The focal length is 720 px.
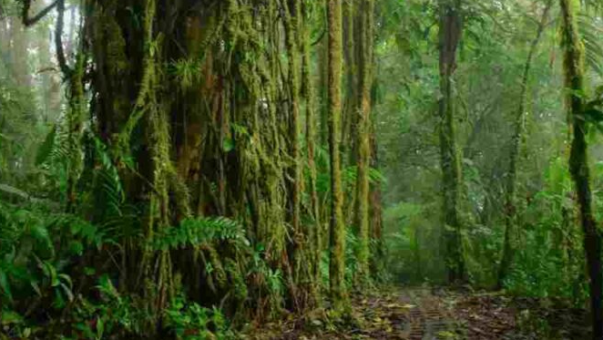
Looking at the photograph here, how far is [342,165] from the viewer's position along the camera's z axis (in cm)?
862

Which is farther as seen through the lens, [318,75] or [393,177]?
[393,177]

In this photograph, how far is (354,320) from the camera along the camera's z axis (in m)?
5.90

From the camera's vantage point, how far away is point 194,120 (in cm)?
503

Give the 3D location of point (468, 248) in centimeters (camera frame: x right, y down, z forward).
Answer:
(248, 116, 1077)

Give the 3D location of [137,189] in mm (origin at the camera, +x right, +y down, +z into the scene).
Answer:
(-1082, 126, 4747)

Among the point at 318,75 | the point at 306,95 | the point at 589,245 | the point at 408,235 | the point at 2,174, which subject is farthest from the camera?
the point at 408,235

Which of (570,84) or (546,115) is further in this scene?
(546,115)

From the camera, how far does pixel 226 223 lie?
4389 mm

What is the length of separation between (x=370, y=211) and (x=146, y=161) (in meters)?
5.97

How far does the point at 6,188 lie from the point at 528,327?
409 cm

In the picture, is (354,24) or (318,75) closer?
(354,24)

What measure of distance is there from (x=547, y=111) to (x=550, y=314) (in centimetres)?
1028

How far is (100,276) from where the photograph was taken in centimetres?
409

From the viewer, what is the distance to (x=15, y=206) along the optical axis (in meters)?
4.44

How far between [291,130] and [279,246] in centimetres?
94

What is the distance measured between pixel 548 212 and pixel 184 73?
5.53 metres

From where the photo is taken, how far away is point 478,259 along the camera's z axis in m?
10.8

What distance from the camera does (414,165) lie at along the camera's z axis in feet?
47.4

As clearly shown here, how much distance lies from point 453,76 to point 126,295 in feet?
25.3

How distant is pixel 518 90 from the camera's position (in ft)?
45.0

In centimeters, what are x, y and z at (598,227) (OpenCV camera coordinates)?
(168, 32, 411)

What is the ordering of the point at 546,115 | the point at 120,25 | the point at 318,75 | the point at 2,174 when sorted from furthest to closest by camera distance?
the point at 546,115
the point at 318,75
the point at 2,174
the point at 120,25
